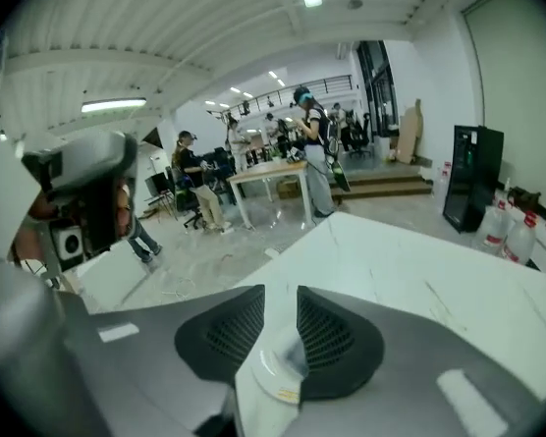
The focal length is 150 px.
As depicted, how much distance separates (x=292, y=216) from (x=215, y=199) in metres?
1.267

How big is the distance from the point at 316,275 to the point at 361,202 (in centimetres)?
226.5

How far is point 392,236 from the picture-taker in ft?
1.098

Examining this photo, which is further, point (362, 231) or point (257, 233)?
point (257, 233)

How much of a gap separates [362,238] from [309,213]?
1435mm

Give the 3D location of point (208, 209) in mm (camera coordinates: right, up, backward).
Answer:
(-1102, 148, -2454)

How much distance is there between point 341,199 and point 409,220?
104.9 cm

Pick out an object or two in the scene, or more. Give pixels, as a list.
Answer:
- pale round plate [269, 369]

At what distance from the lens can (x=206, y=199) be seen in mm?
2368

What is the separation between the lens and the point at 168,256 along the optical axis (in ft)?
7.201

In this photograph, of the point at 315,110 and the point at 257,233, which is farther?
the point at 257,233

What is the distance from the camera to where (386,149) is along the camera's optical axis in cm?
299.0

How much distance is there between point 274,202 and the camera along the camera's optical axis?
303.3 centimetres

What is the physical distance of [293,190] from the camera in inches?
117.25

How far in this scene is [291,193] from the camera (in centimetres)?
302.3

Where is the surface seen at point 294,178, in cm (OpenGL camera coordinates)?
(44.2, 85.7, -305.8)

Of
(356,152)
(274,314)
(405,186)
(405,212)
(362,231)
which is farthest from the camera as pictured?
(356,152)

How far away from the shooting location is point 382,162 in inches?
112.24
